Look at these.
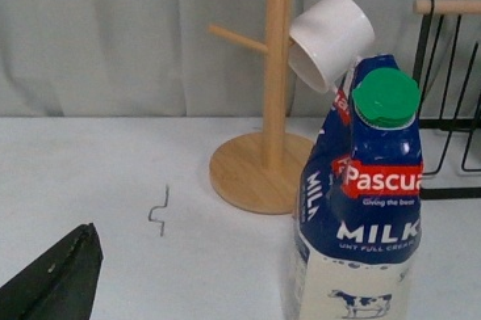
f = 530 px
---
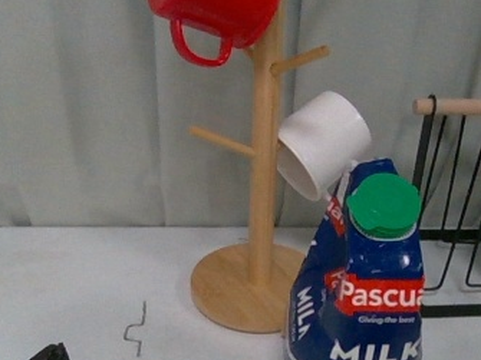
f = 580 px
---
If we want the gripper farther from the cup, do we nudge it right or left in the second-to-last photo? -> left
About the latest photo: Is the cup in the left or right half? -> right
